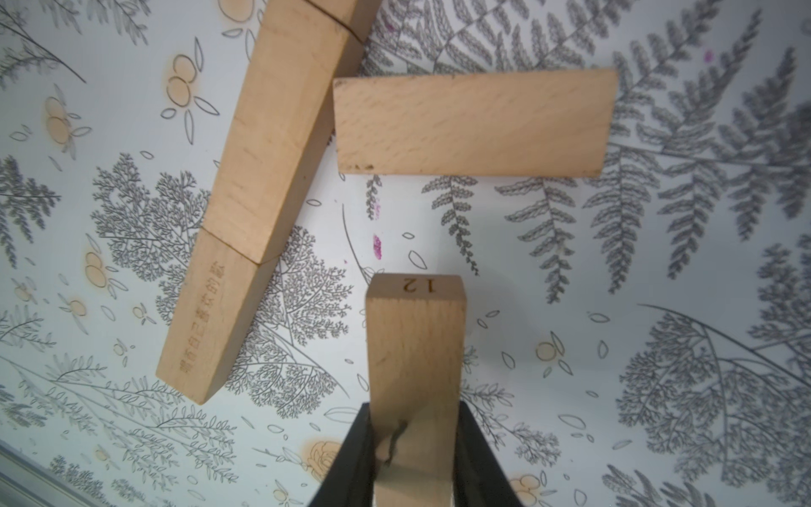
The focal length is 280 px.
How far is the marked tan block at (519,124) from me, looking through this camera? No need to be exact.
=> approx. 0.08 m
